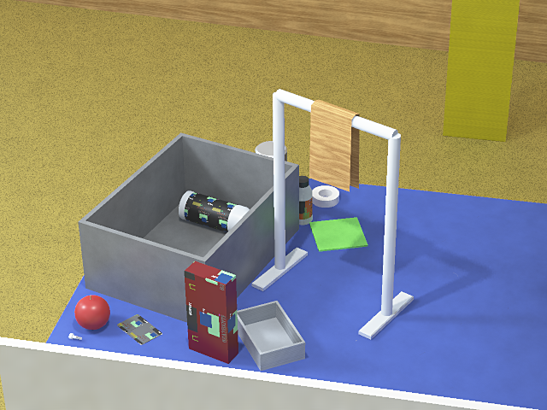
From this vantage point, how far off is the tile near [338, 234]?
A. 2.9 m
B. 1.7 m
A. 2.9 m
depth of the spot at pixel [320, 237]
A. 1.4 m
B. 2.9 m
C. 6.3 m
B. 2.9 m
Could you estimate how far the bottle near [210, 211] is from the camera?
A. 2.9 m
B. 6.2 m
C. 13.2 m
A. 2.9 m
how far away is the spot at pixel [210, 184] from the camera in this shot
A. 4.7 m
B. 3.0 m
B. 3.0 m
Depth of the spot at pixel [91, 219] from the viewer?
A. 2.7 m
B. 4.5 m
A. 2.7 m
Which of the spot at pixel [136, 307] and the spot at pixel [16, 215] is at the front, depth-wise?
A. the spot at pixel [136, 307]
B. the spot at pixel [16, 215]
A. the spot at pixel [136, 307]
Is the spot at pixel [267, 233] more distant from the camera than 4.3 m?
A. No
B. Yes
A. No
